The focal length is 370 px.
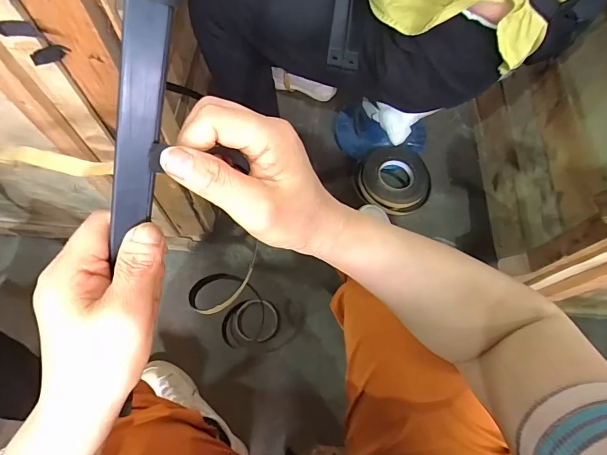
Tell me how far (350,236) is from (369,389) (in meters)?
0.207

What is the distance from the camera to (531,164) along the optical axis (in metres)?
0.731

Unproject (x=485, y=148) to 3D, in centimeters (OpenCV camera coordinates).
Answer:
(42.8, -18.5, 87.1)

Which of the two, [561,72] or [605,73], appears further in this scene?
[561,72]

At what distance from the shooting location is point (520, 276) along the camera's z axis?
25.61 inches

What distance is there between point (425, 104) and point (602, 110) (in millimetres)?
257

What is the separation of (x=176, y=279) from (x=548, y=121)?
2.547 ft

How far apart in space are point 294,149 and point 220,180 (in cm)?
4.7

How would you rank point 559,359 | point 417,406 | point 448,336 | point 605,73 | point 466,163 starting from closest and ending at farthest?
point 559,359 < point 448,336 < point 417,406 < point 605,73 < point 466,163

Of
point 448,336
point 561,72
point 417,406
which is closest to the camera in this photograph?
point 448,336

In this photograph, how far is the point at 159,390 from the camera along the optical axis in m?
0.625

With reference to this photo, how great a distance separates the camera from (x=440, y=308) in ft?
0.854

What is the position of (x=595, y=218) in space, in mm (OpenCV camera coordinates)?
(368, -11, 466)

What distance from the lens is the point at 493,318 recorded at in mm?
269

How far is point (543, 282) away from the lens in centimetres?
61.4

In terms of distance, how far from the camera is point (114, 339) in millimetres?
180

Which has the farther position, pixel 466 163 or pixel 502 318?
pixel 466 163

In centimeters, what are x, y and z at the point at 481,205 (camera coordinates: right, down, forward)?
(41.8, -5.2, 86.8)

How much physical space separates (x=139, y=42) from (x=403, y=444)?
1.244 feet

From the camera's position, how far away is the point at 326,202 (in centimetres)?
22.8

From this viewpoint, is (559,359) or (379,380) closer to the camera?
(559,359)

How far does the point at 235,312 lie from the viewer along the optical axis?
73.2 centimetres

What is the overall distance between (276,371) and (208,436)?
355mm
